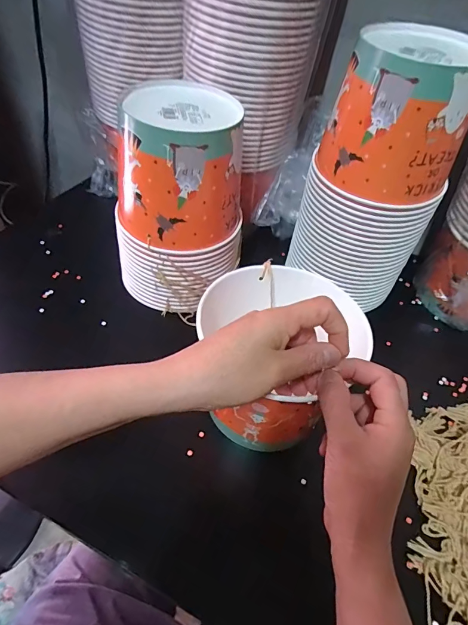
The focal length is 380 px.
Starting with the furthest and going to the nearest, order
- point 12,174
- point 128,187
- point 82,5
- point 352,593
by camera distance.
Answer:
point 12,174 → point 82,5 → point 128,187 → point 352,593

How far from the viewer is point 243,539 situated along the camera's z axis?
474 mm

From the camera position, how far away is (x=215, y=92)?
16.76 inches

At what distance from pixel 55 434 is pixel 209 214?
0.276 meters

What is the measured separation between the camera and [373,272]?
517mm

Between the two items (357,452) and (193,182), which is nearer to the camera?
(357,452)

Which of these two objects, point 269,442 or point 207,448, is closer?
point 269,442

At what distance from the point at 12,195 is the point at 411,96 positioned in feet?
2.891

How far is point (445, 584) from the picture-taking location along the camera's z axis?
0.319 metres

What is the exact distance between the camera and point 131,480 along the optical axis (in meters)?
0.459

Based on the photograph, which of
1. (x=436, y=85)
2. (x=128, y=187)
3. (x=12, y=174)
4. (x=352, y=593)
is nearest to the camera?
(x=352, y=593)

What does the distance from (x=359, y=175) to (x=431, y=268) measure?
0.223 m

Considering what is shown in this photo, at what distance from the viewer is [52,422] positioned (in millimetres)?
239

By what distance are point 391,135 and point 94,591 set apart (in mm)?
616

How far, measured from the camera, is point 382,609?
0.735 feet

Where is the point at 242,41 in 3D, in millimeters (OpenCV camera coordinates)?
(9, -310, 430)

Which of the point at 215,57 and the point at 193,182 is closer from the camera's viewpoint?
the point at 193,182

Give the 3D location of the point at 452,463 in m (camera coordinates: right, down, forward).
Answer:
(0.226, 0.157, 0.389)

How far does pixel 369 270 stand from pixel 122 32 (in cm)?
44.6

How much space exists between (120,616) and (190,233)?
455mm

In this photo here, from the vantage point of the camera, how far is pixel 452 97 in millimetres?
348

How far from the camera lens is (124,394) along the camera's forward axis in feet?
0.769

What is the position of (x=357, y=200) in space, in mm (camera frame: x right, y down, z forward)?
(142, -129, 434)
